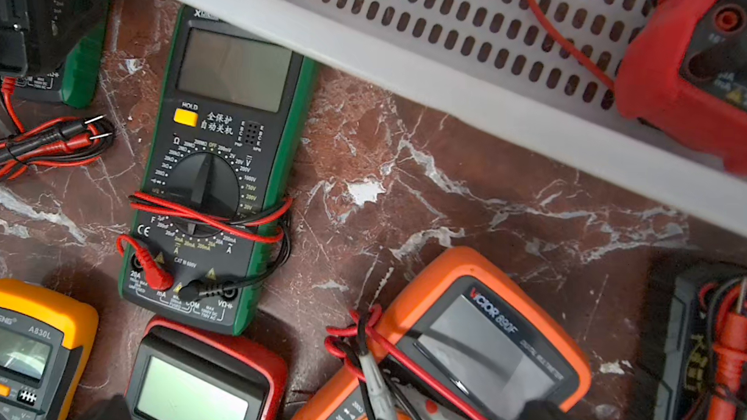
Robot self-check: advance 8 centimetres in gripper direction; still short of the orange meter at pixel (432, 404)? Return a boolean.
False
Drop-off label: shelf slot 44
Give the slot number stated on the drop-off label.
Slot 44
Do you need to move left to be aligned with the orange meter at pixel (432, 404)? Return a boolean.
False
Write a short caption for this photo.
Assorted multimeters on a marbled surface
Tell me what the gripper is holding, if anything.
The gripper doesn't appear to be holding anything.
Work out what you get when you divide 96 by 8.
Dividing 96 by 8 gives 12.
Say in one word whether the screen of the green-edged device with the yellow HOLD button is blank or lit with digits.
Blank
